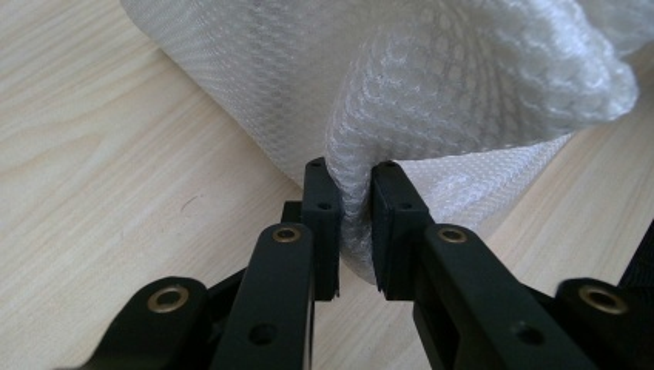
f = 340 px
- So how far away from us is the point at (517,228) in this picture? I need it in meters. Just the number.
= 0.173
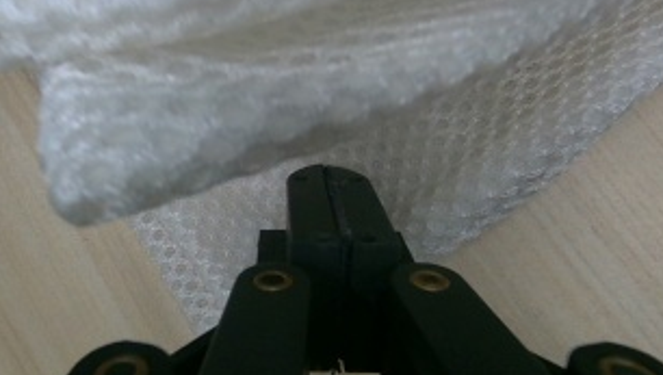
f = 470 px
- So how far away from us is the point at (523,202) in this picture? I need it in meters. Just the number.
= 0.112
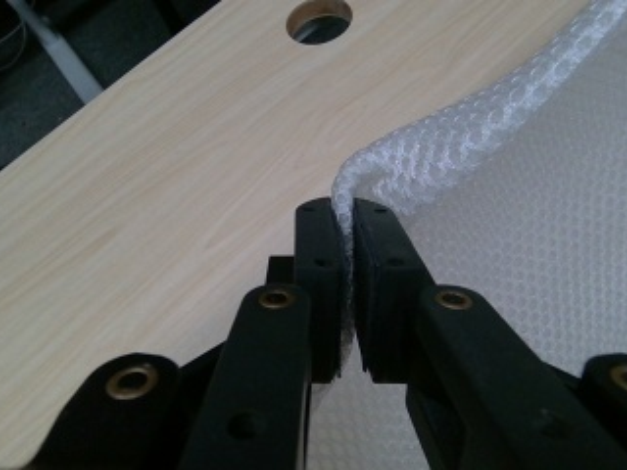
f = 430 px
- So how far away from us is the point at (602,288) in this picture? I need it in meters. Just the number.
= 0.194
